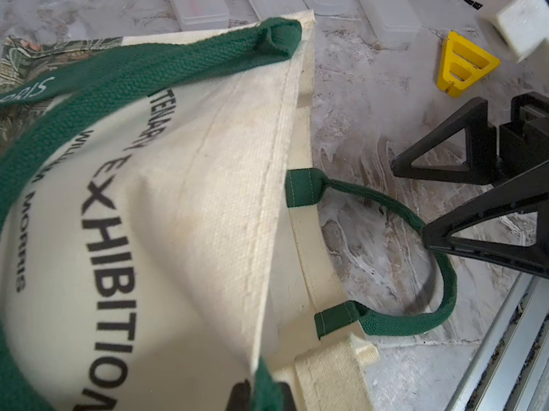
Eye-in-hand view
Question: whats closer to the camera the spot at x=357, y=225 or the spot at x=202, y=79
Answer: The spot at x=202, y=79.

Question: What's the depth to the spot at x=297, y=377?
Answer: 228 mm.

Question: From this vantage point, how far off is the spot at x=316, y=149?
Answer: 420 mm.

Question: How far away does the spot at x=273, y=121 sit from the point where this was shot?
Answer: 137 mm.

Question: Between the spot at x=143, y=209 and the spot at x=24, y=218, which is nearer the lens?
Answer: The spot at x=143, y=209.

Question: How far does the spot at x=273, y=121 sit from the spot at x=316, y=149?
Answer: 290 mm.

